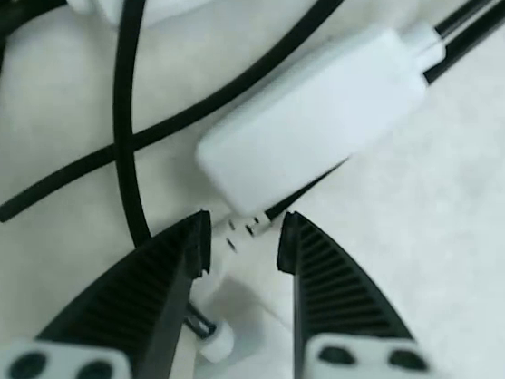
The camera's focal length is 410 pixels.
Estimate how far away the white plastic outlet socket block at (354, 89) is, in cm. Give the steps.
Real size: about 6.4 cm
Edge pixels: (213, 182), (437, 35)
Size in the image = sqrt((437 - 213)^2 + (182 - 35)^2) = 268 px
Distance = focal length * real size / size in the image = 410 * 6.4 / 268 = 9.8 cm
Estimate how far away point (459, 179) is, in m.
0.116
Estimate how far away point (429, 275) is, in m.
0.130
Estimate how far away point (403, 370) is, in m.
0.072
